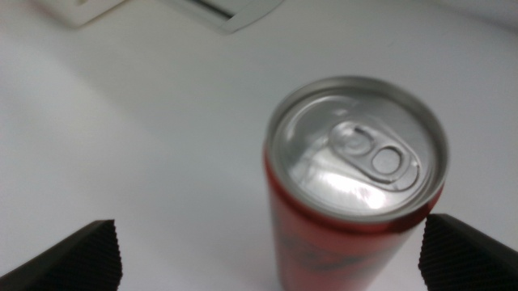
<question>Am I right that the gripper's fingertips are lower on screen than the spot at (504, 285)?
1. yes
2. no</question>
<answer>2. no</answer>
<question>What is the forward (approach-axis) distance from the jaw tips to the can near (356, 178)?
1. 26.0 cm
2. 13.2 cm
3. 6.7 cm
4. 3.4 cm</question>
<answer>4. 3.4 cm</answer>
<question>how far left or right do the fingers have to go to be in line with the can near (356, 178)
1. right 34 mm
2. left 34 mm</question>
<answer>1. right 34 mm</answer>
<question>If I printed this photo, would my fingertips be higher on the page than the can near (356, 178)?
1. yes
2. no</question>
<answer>2. no</answer>
